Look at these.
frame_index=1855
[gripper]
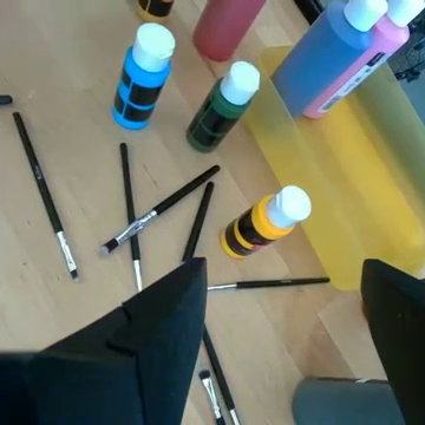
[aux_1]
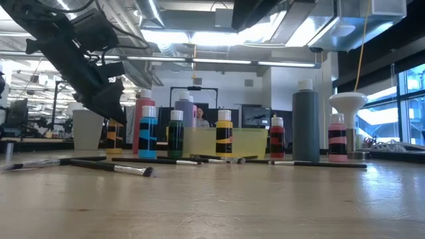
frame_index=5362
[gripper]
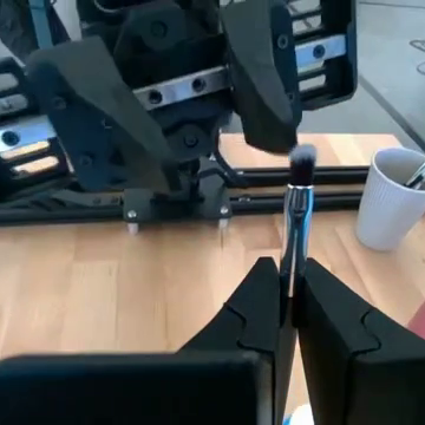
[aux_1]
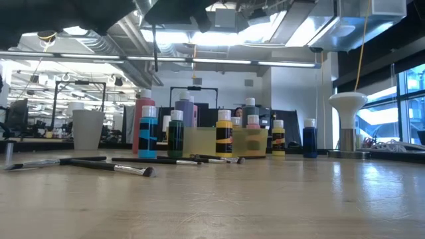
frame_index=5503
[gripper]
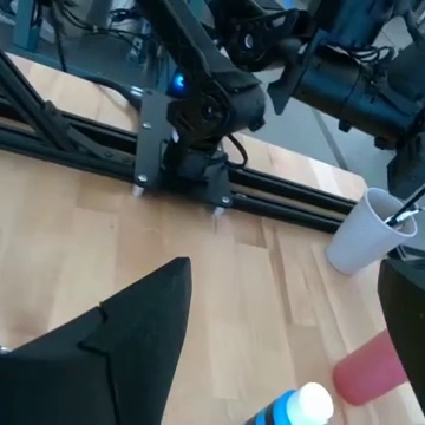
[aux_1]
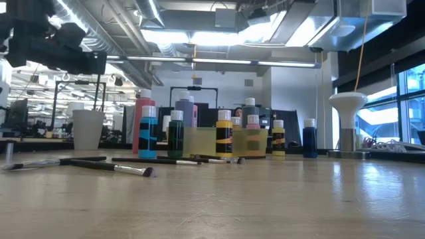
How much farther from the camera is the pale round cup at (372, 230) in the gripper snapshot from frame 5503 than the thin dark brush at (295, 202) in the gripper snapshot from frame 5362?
40 centimetres
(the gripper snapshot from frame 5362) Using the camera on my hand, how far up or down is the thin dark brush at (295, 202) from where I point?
up: 3 centimetres
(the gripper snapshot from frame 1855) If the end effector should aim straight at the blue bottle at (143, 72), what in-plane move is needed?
left: 9 centimetres / up: 5 centimetres
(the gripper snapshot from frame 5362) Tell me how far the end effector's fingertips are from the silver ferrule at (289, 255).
2 centimetres
